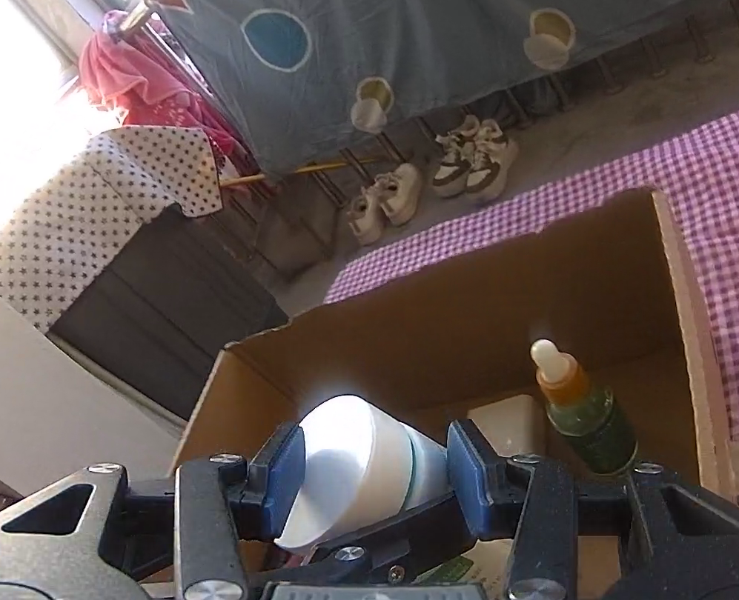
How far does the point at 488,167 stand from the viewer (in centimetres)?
135.7

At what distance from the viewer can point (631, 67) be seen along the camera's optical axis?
4.192 ft

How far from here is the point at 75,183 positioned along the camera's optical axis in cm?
105.8

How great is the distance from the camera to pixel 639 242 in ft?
0.762

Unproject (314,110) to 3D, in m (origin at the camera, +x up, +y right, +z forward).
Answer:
(0.570, -0.166, 1.604)

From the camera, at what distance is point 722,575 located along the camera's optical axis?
2.04 inches

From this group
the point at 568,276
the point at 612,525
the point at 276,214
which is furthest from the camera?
the point at 276,214

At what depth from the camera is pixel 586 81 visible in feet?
4.435

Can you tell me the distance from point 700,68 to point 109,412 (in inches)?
62.29

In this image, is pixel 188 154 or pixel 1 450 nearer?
pixel 1 450

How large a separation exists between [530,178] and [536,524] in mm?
1343

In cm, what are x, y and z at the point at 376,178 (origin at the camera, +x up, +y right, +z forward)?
(36.7, 2.2, 164.9)

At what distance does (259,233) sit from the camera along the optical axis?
1.899 meters

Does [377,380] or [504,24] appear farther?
[504,24]

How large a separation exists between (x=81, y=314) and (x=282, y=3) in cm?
97.8

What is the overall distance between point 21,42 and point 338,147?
1283 mm

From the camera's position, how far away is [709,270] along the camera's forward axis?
0.292 metres

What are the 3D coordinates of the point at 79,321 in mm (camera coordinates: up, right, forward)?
(-44, -590, 1024)

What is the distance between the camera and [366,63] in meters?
1.447

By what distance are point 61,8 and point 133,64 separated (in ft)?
1.658

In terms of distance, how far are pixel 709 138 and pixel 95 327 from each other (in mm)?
1097

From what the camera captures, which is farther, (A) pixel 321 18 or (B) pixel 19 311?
(A) pixel 321 18

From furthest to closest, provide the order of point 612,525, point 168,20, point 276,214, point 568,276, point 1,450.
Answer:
point 276,214 > point 168,20 > point 1,450 > point 568,276 > point 612,525
